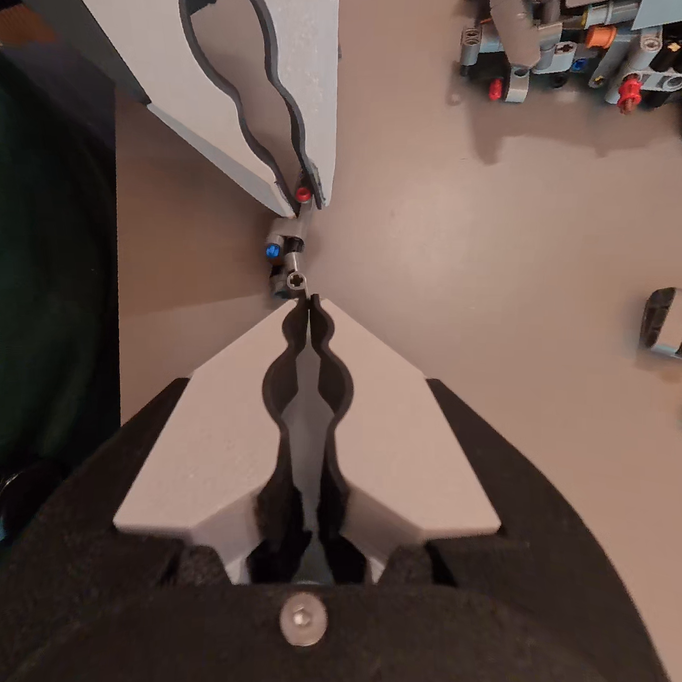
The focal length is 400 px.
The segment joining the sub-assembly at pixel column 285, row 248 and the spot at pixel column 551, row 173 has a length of 121 millimetres.
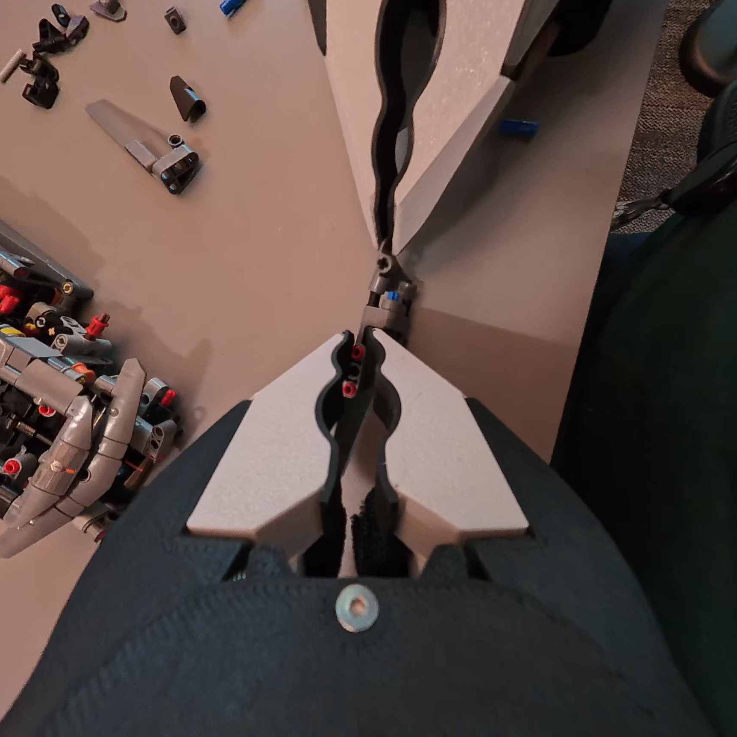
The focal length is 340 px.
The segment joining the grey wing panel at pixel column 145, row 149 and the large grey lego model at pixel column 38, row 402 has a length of 140 millimetres.
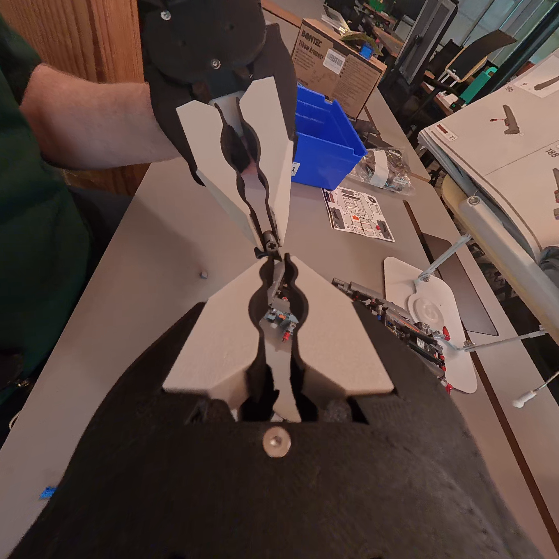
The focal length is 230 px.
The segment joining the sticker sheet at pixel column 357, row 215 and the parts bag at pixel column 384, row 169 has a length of 171 millimetres.
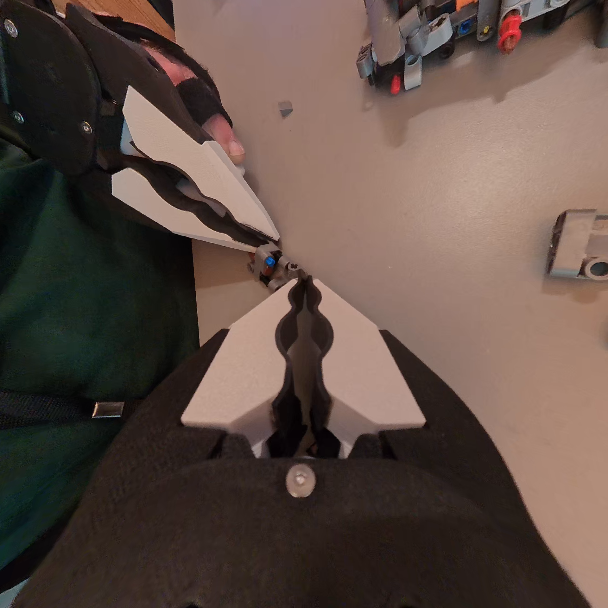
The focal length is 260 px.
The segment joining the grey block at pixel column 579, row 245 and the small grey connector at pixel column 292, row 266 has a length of 122 millimetres.
